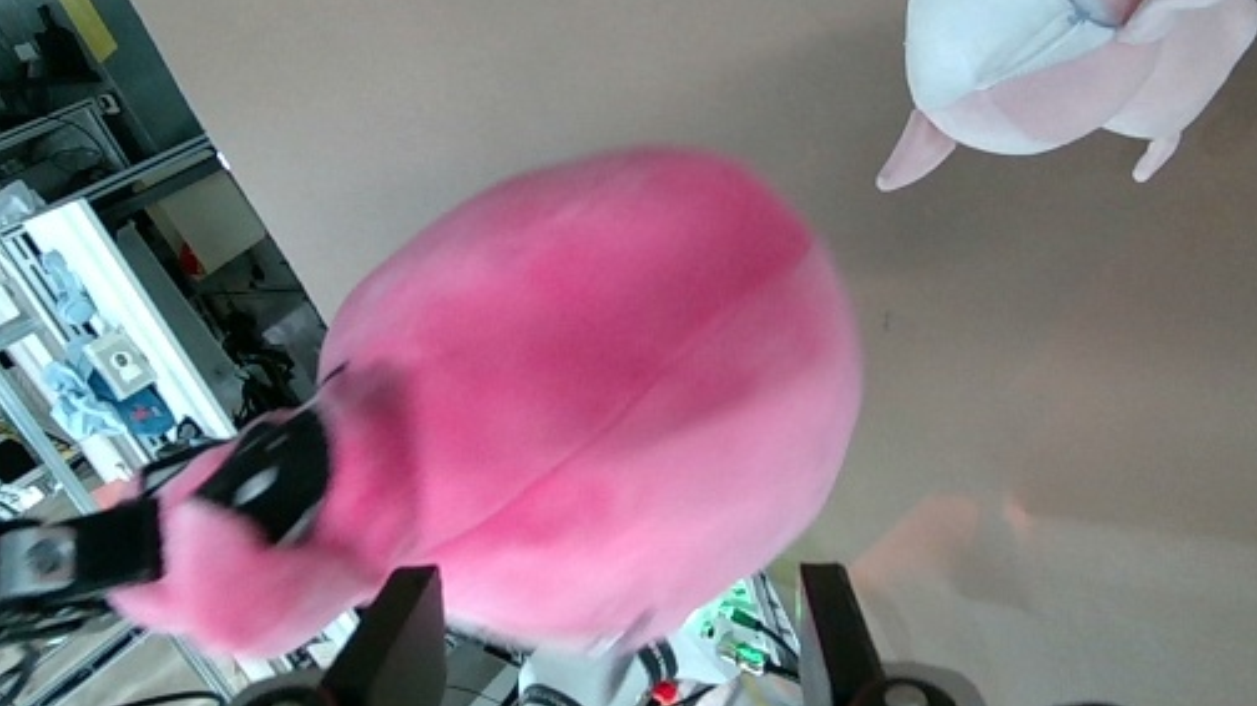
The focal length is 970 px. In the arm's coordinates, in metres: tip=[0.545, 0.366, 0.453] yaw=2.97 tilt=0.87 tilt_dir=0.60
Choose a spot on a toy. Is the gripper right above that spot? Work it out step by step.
Toy: at (599, 397)
Going straight down, the gripper lands at: (1187, 8)
Gap right in the image ≈ -0.105 m
Gap up in the image ≈ -0.101 m
Image right, in the arm's axes = (cos(yaw), sin(yaw)) = (cos(2.97), sin(2.97)) = (-0.985, 0.171)
Image up, in the arm's axes = (-sin(yaw), cos(yaw)) = (-0.171, -0.985)
Move = gap right * image right + gap up * image up = -0.105 * (-0.985, 0.171) + (-0.101) * (-0.171, -0.985) = (0.121, 0.082) m
Goal = tip + move = (0.545, 0.366) + (0.121, 0.082) = (0.666, 0.448) m
Length of the move = sqrt(0.121^2 + 0.082^2) = 0.146 m
Lined up (within 0.02 m)? 0.146 >= 0.02, so no
